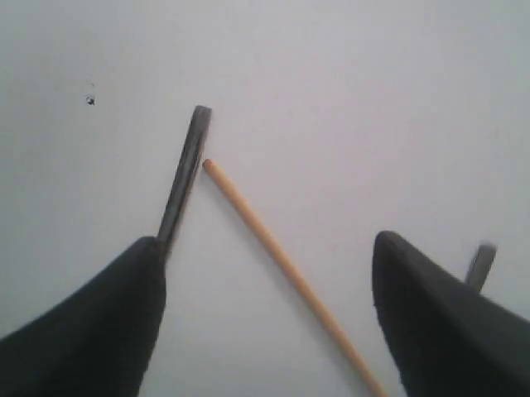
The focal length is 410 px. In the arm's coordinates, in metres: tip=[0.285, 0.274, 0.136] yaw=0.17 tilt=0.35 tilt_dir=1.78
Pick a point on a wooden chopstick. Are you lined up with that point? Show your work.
Wooden chopstick: pixel (281, 257)
Where the gripper would land: (261, 230)
Error right in the image ~ 0.013 m
Error up in the image ~ -0.015 m
Image right, in the arm's axes = (cos(yaw), sin(yaw)) = (cos(0.17), sin(0.17)) = (0.986, 0.169)
Image up, in the arm's axes = (-sin(yaw), cos(yaw)) = (-0.169, 0.986)
Move = error right * image right + error up * image up = 0.013 * (0.986, 0.169) + (-0.015) * (-0.169, 0.986) = (0.015, -0.013) m
Target = tip + move = (0.285, 0.274) + (0.015, -0.013) = (0.300, 0.261) m
Length of the move = sqrt(0.015**2 + (-0.013)**2) = 0.01985 m
Lined up (within 0.02 m)? 0.01985 < 0.02, so yes
